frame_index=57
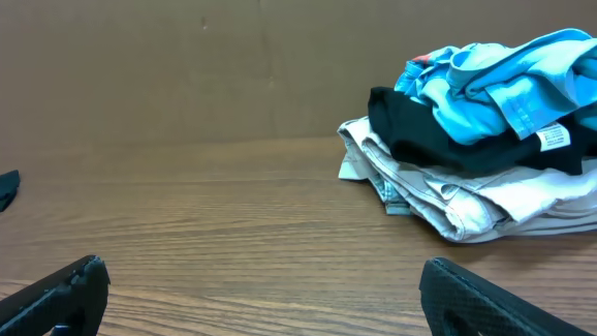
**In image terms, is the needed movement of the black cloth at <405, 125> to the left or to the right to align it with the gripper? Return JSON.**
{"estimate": "left"}

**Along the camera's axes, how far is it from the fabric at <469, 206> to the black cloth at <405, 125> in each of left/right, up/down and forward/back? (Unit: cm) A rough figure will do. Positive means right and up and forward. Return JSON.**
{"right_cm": -4, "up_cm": 8, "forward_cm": 4}

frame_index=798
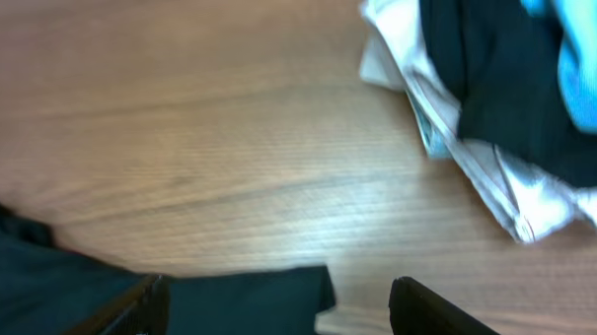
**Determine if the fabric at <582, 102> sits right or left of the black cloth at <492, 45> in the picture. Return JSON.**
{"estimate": "right"}

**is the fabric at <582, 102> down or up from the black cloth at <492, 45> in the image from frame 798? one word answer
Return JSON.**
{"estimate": "down"}

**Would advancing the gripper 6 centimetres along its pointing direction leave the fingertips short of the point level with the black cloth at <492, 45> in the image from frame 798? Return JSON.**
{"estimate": true}

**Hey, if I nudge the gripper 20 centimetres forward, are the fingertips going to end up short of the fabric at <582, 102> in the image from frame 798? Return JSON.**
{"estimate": false}

